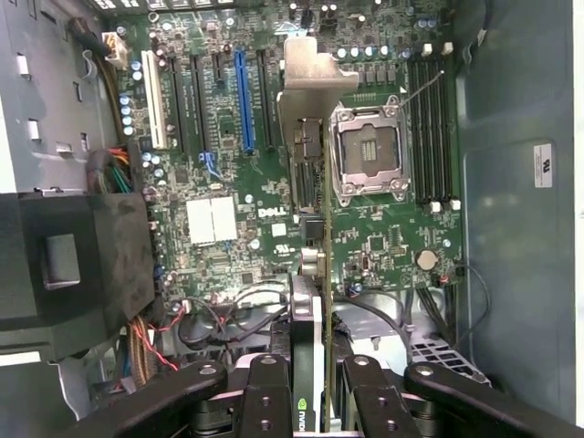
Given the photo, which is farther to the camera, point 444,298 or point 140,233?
point 444,298

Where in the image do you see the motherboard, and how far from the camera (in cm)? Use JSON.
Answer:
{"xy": [229, 163], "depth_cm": 34.5}

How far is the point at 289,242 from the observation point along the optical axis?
1.168 feet

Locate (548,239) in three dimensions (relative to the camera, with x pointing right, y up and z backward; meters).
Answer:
(0.180, -0.011, -0.249)

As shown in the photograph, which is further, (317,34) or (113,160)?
(317,34)

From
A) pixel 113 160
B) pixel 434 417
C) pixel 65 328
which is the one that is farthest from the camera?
pixel 113 160

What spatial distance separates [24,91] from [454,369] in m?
0.393

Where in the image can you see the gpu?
[320,274]

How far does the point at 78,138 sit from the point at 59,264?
0.351 ft

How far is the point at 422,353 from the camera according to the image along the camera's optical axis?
1.185 feet

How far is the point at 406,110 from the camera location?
0.349 meters

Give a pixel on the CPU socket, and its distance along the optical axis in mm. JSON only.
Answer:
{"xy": [370, 151], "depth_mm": 349}

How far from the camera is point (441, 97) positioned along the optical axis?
0.349 metres

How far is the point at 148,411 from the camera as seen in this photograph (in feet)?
0.260

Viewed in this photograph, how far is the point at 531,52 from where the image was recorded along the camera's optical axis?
250 millimetres

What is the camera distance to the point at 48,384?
0.223 m

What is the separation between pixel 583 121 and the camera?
20.8 centimetres

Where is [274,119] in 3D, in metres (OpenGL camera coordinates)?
(-0.016, 0.099, -0.341)

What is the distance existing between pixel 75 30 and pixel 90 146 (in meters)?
0.085

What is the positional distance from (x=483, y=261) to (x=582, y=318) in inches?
4.67
